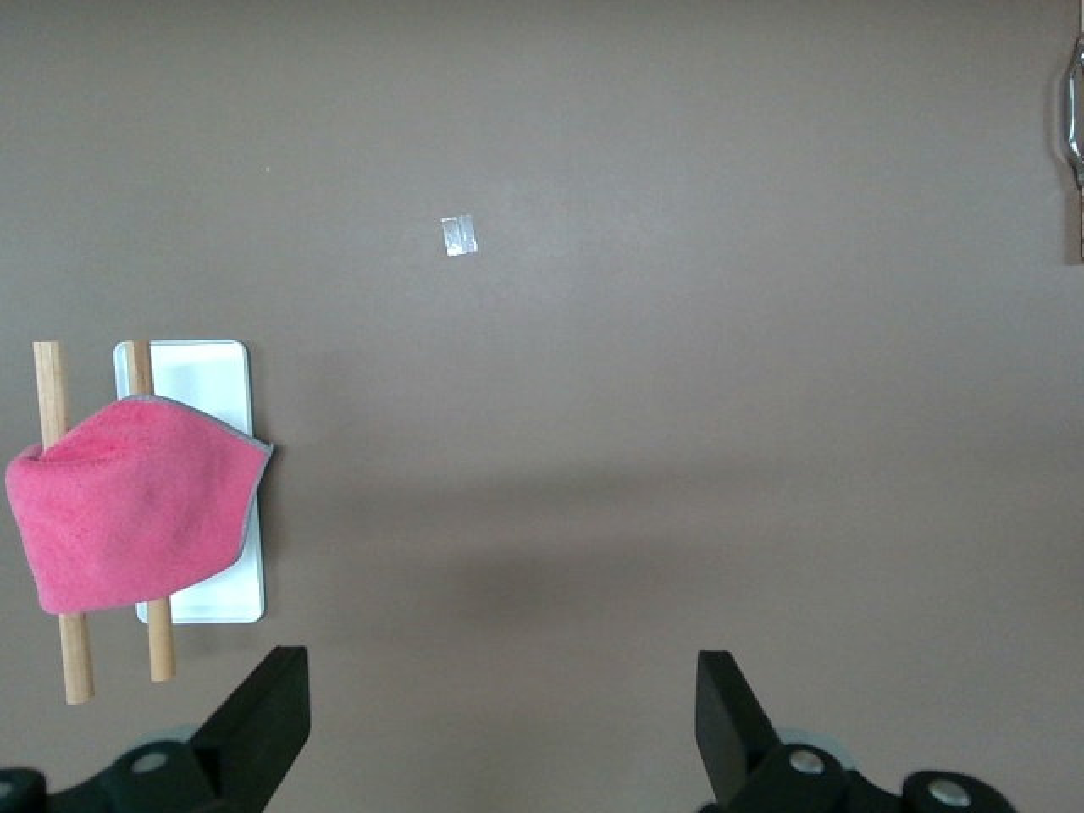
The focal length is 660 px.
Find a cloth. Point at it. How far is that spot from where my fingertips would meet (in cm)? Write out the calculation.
Where the fingertips would meet: at (506, 662), depth ≈ 16.4 cm
Cloth: at (132, 507), depth ≈ 42.5 cm
Ahead = object depth - fingertip depth = 42.5 - 16.4 = 26.1 cm
Right of the fingertips ≈ -26.0 cm
Down from the fingertips ≈ -0.1 cm
Distance = √(ahead² + right² + down²) = √(26.1² + (-26.0)² + (-0.1)²) = 36.8 cm
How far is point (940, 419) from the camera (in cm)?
54.9
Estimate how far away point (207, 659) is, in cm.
56.4
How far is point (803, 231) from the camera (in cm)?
53.3
